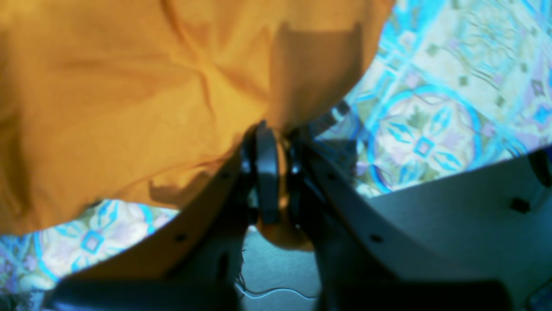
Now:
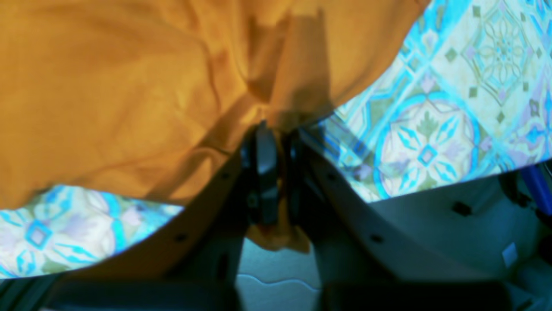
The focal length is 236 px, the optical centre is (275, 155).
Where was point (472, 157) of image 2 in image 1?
[475, 144]
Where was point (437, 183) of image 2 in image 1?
[440, 173]
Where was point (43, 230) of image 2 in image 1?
[97, 238]
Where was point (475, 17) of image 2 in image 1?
[454, 10]
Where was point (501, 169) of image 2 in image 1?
[511, 153]
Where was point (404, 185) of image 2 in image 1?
[404, 179]
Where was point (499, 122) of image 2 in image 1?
[499, 106]
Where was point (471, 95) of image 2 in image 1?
[461, 84]
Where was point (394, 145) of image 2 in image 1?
[386, 141]
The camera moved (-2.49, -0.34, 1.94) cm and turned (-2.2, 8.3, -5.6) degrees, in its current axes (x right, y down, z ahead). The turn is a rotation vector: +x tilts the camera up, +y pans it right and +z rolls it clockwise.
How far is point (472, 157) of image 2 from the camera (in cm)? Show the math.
Same point in image 1: (475, 144)
Lens distortion: small
Without the rotation = (475, 144) rotated by (2.2, -8.3, 5.6) degrees = (423, 153)
Shift in x = 423 - 472 = -49 px
Pixels from centre = 423 - 275 = 148 px
Depth = (focal length * move right - pixels from centre * move ahead) / shift = (236 * (-2.49) - 148 * 1.94) / (-49) = (-587.64 - 287.12) / (-49) = -874.76 / (-49) = 17.9 cm
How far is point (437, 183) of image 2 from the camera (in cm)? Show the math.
Same point in image 1: (440, 173)
Lens distortion: small
Without the rotation = (440, 173) rotated by (2.2, -8.3, 5.6) degrees = (391, 176)
Shift in x = 391 - 437 = -46 px
Pixels from centre = 391 - 275 = 116 px
Depth = (focal length * move right - pixels from centre * move ahead) / shift = (236 * (-2.49) - 116 * 1.94) / (-46) = (-587.64 - 225.04) / (-46) = -812.68 / (-46) = 17.7 cm
